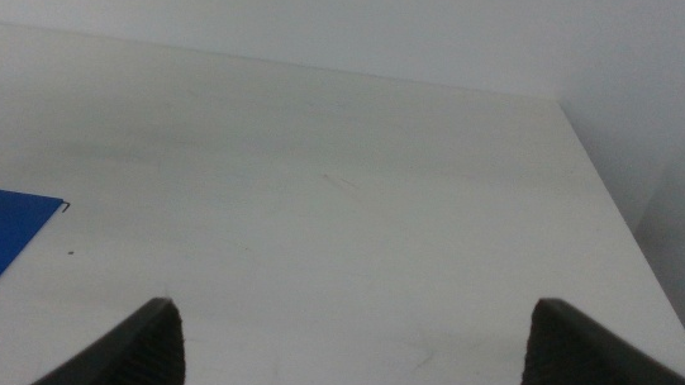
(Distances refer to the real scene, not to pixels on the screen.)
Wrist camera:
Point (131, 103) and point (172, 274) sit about 24.1 cm from each other.
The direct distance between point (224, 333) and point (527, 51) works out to 47.8 cm.
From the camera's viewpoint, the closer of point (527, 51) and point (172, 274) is point (172, 274).
